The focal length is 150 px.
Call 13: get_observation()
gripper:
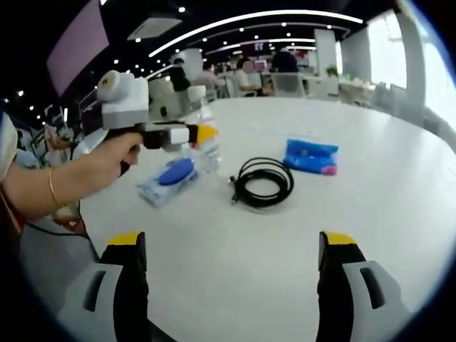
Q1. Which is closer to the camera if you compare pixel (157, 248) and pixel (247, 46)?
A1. pixel (157, 248)

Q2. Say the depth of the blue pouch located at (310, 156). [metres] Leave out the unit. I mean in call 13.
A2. 0.315

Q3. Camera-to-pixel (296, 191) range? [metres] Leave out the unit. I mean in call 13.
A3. 0.265

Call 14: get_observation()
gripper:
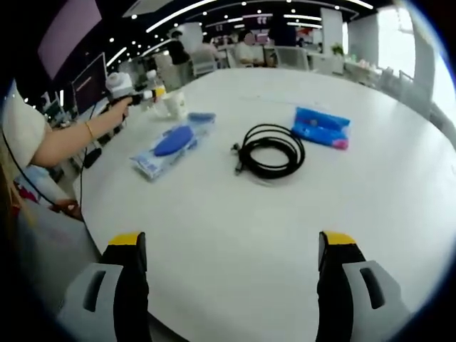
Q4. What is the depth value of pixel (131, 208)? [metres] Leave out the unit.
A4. 0.226

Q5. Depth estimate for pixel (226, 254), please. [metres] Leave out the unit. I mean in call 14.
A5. 0.159

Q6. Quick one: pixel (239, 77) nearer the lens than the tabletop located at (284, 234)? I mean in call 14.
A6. Nope

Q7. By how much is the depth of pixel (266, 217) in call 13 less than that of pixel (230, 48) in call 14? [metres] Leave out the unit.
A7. 2.276

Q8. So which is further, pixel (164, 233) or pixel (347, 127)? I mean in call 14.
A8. pixel (347, 127)

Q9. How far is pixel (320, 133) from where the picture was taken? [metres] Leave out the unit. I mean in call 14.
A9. 0.262

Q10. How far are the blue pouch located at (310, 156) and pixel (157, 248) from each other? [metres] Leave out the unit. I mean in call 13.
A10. 0.366

